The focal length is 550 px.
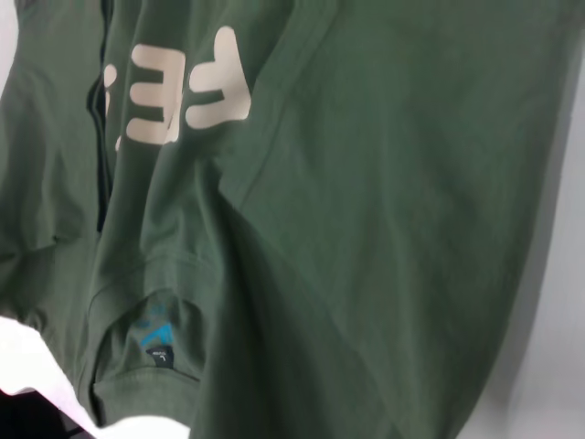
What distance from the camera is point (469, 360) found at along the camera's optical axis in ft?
0.65

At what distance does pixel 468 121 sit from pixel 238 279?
0.431ft

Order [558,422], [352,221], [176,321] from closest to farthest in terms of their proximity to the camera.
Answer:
[558,422] < [352,221] < [176,321]

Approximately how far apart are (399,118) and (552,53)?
2.28 inches

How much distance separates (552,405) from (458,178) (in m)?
0.08

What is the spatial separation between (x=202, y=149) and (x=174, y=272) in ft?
0.23

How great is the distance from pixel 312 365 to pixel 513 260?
0.326 ft

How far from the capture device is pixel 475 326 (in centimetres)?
19.7

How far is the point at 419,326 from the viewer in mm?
205

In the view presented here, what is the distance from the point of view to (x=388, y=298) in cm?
21.7

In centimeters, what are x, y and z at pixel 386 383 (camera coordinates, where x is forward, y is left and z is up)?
(21.8, -3.4, -6.3)

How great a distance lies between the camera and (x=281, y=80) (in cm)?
25.7

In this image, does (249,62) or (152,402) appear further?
(152,402)

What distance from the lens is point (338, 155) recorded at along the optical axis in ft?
0.79

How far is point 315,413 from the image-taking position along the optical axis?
244 mm

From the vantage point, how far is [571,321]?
18.1 cm

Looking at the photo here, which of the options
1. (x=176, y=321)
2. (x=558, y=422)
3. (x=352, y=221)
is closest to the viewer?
(x=558, y=422)

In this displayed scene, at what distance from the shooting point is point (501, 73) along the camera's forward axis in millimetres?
192

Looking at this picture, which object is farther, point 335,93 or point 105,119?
point 105,119

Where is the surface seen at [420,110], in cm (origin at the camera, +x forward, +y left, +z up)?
(21.3, -4.7, 4.3)

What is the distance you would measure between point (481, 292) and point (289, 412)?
0.11 metres

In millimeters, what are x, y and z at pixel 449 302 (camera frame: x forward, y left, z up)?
(201, -55, -29)

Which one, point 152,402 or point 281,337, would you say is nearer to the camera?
point 281,337
